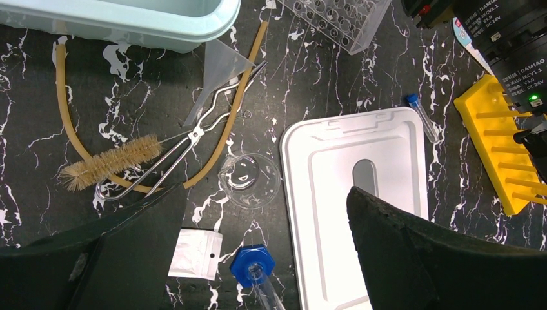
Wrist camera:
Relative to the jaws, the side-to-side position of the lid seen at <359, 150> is 12.4 cm to the right.
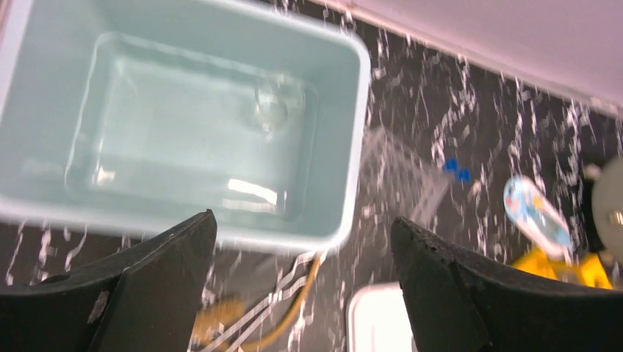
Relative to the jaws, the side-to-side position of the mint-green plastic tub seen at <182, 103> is 15.0 cm to the left.
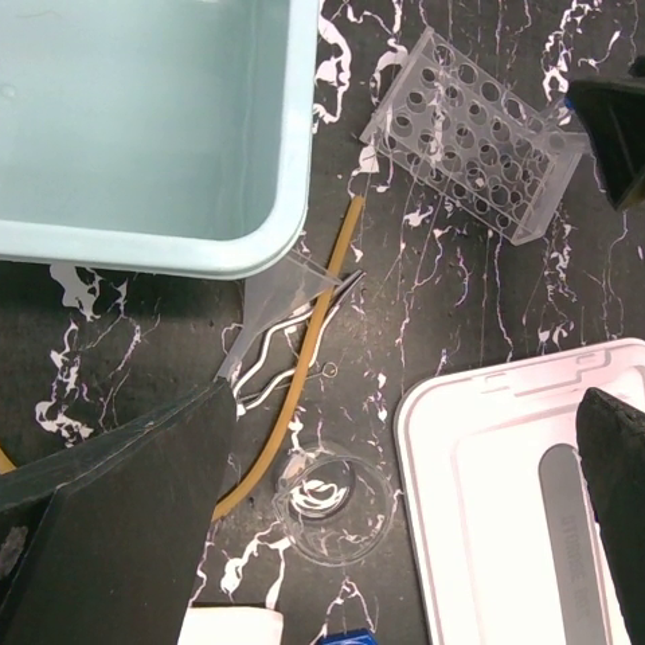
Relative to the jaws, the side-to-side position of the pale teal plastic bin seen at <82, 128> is 18.1 cm to the left.
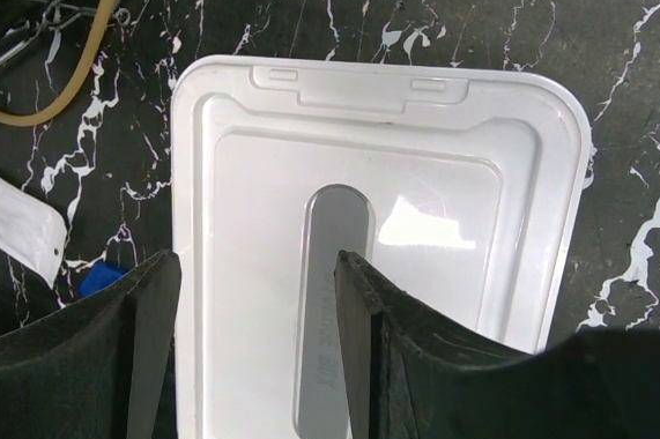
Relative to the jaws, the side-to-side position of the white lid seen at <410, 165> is 7.3 cm to the right.
